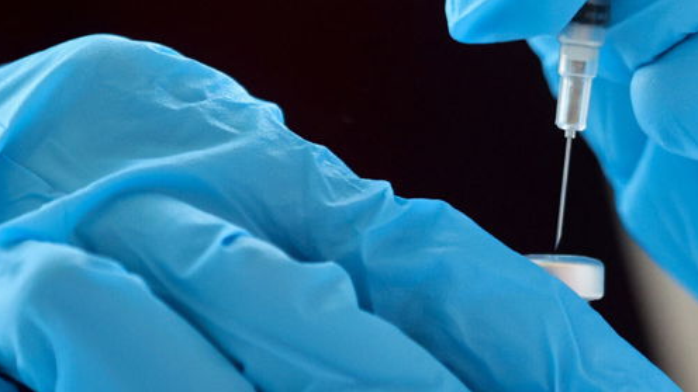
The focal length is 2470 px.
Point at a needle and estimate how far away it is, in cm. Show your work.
Pixel: (565, 188)
Edges: (556, 253), (572, 131)
Apparent size = √((572 − 556)² + (253 − 131)²) = 123 px
Real size ≈ 2.1 cm
Distance = focal length × real size / apparent size = 2470 × 2.1 / 123 = 42.2 cm
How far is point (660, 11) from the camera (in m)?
0.425
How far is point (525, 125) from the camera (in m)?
0.616
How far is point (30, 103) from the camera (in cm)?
40.1
